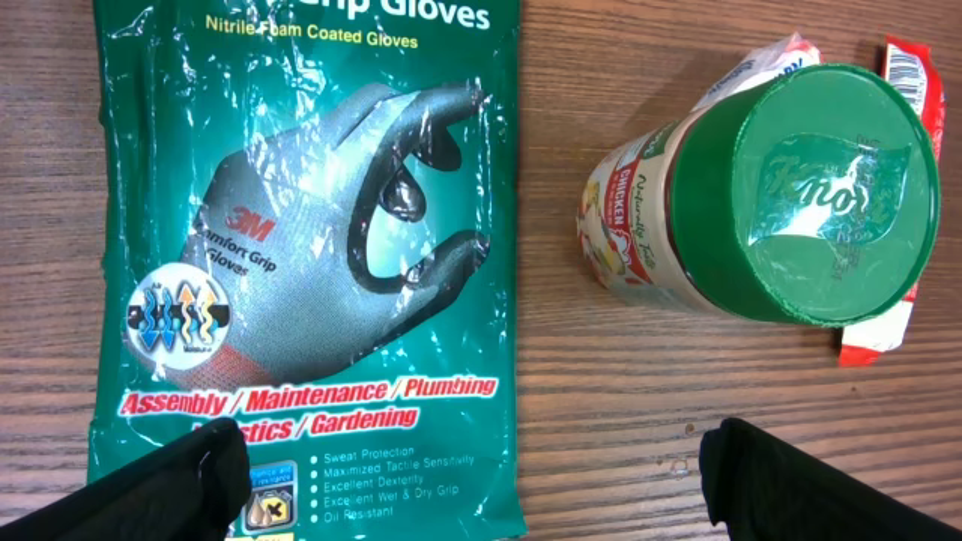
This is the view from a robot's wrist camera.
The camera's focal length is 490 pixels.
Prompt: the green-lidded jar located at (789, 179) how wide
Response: 5.9 cm

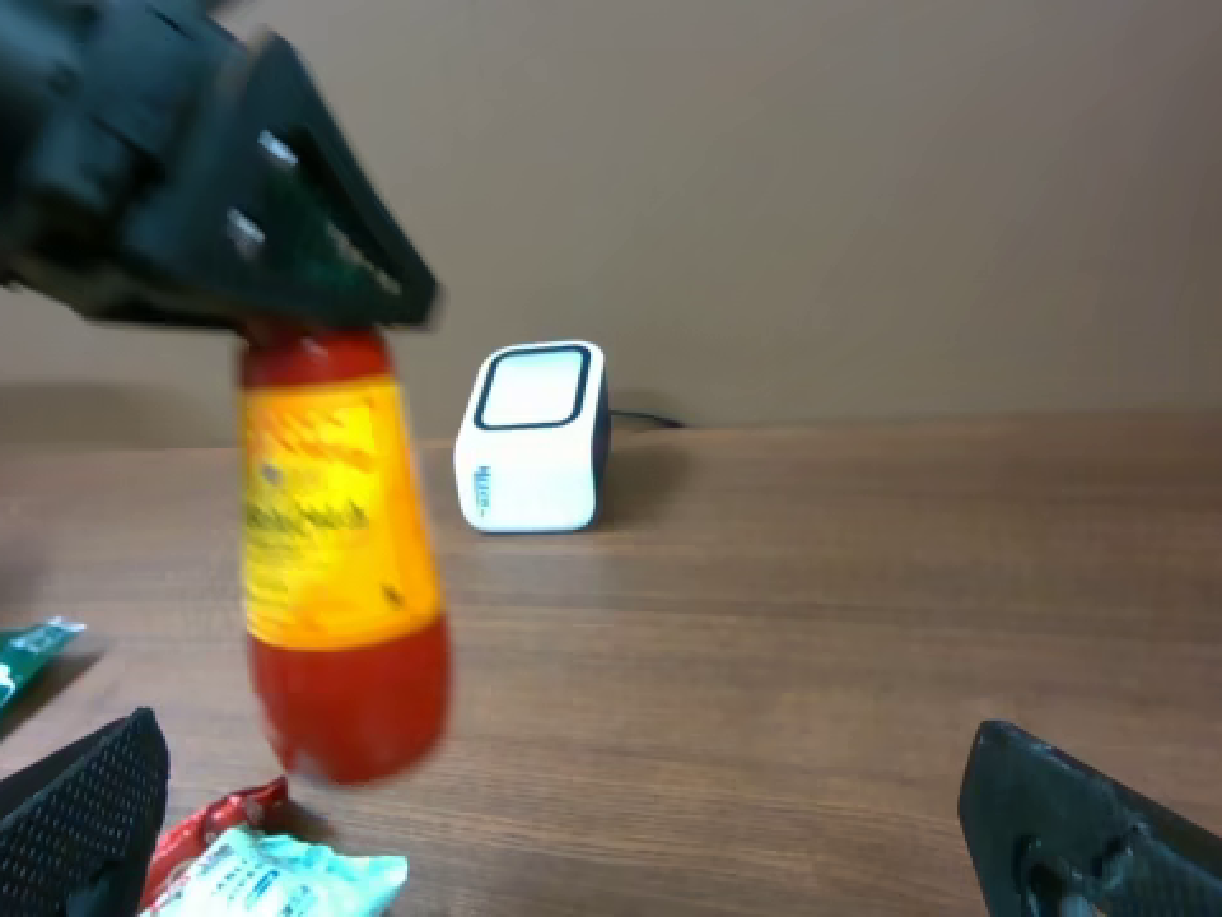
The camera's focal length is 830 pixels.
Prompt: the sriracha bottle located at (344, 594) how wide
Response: 4.7 cm

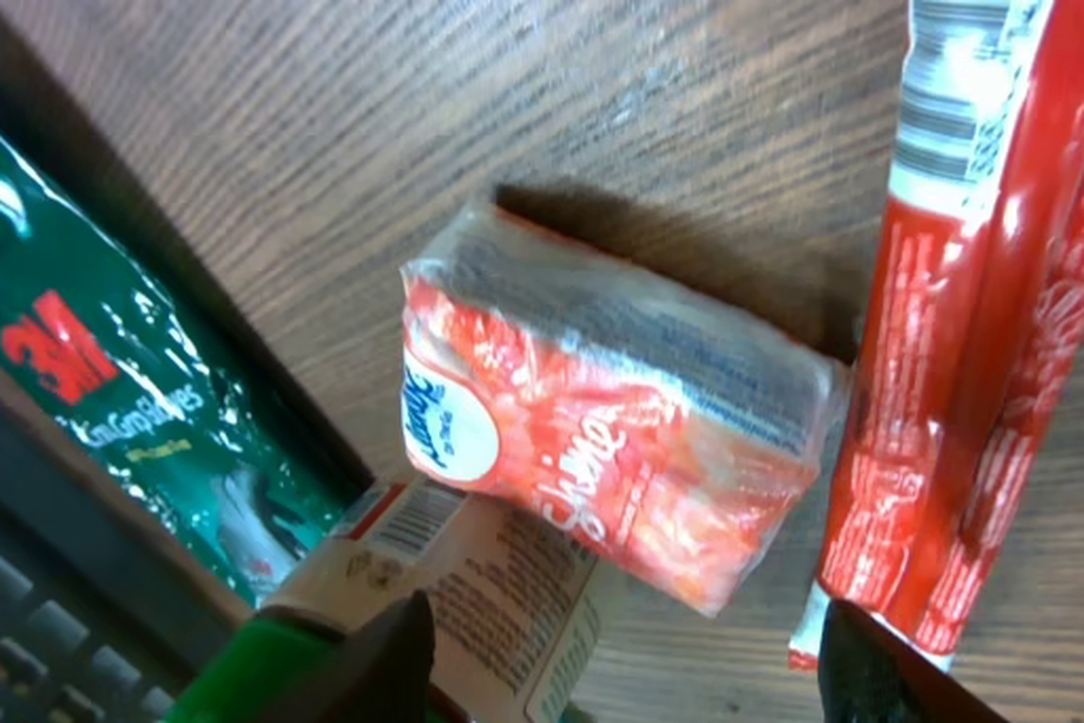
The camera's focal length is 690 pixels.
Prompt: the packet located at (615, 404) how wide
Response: 6.9 cm

